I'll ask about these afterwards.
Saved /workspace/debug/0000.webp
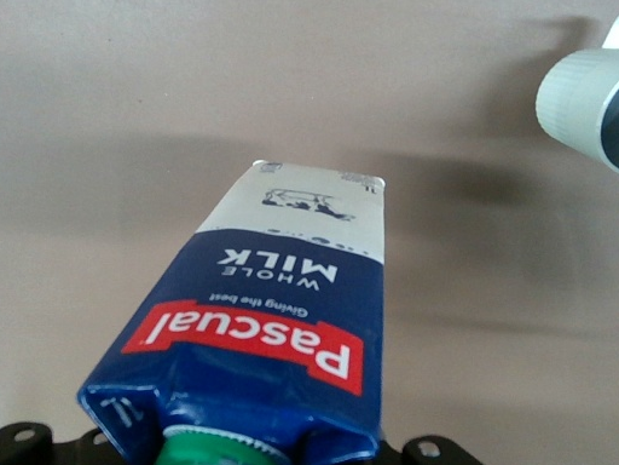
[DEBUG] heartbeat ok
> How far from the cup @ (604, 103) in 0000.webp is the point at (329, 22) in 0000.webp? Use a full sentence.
Measured in 3D, the distance from the point at (329, 22) in 0000.webp to the cup @ (604, 103) in 0000.webp is 22 cm.
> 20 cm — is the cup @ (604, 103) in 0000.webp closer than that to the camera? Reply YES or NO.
NO
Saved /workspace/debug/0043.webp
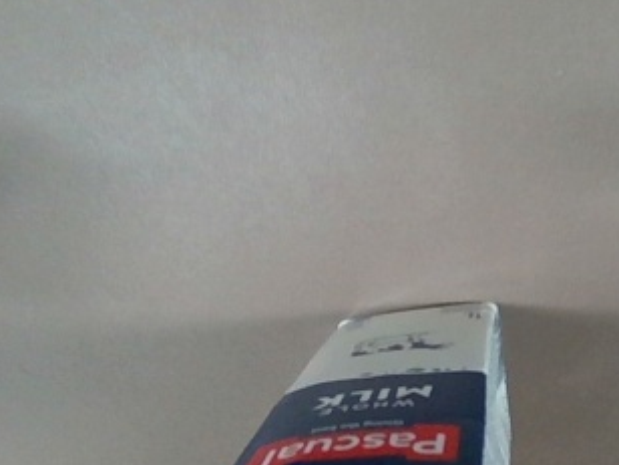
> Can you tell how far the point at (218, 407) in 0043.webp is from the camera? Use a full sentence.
The distance from the camera to the point at (218, 407) in 0043.webp is 39 cm.
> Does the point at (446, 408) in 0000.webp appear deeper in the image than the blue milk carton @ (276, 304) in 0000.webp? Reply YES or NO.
YES
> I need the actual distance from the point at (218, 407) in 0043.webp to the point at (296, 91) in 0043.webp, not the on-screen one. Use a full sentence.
A string stretched from the point at (218, 407) in 0043.webp to the point at (296, 91) in 0043.webp would measure 16 cm.
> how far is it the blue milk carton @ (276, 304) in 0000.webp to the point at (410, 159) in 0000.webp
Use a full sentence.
A straight line from the blue milk carton @ (276, 304) in 0000.webp to the point at (410, 159) in 0000.webp would be 36 cm long.
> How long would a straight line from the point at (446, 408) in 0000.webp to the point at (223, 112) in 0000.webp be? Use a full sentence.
The segment joining the point at (446, 408) in 0000.webp and the point at (223, 112) in 0000.webp has a length of 42 cm.
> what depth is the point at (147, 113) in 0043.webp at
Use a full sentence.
From the lens, the point at (147, 113) in 0043.webp is about 38 cm away.
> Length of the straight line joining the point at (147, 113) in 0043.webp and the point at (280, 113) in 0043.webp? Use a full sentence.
The direct distance between the point at (147, 113) in 0043.webp and the point at (280, 113) in 0043.webp works out to 6 cm.
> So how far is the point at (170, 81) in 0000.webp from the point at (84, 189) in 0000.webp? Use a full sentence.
The actual distance between the point at (170, 81) in 0000.webp and the point at (84, 189) in 0000.webp is close to 14 cm.
